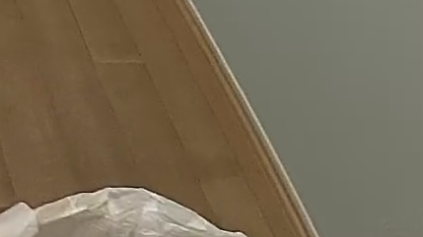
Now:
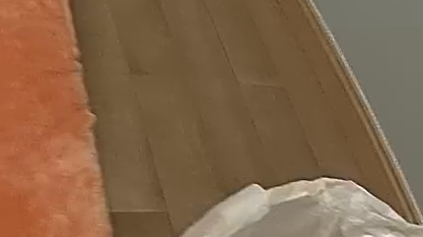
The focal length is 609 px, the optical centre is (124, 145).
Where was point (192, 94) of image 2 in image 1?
[43, 79]
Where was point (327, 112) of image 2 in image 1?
[191, 87]
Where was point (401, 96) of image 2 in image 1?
[267, 67]
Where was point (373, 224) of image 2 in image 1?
[172, 236]
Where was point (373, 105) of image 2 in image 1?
[238, 78]
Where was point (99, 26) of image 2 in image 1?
out of view
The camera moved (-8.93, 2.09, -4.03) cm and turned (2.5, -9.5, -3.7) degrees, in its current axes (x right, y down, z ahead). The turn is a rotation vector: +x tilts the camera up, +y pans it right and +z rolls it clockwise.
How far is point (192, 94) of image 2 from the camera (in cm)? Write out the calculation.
Match in image 1: (43, 79)
Lens distortion: small
Without the rotation = (43, 79) rotated by (-2.5, 9.5, 3.7) degrees = (148, 104)
Disparity in x = 148 - 192 = -44 px
Pixels from centre = 148 - 124 = 24 px
Depth = (focal length · move right - pixels from centre · move ahead) / disparity = (609 · (-8.93) - 24 · (-4.03)) / (-44) = (-5438.37 - (-96.72)) / (-44) = -5341.65 / (-44) = 121.4 cm
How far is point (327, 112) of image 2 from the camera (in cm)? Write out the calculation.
Match in image 1: (191, 87)
Lens distortion: too large to triangulate
Depth by eye ≈ 129.5 cm
